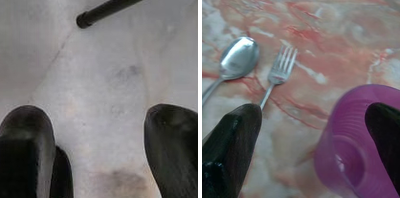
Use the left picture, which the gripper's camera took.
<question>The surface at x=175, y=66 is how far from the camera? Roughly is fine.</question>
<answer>66 centimetres.</answer>
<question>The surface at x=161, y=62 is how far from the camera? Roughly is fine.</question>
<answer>66 centimetres.</answer>
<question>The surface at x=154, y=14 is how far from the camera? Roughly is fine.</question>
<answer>66 centimetres.</answer>
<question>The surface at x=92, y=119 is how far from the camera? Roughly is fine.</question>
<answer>64 centimetres.</answer>
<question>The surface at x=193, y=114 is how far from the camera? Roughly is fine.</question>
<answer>9 centimetres.</answer>
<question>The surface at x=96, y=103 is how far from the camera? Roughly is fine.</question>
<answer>64 centimetres.</answer>
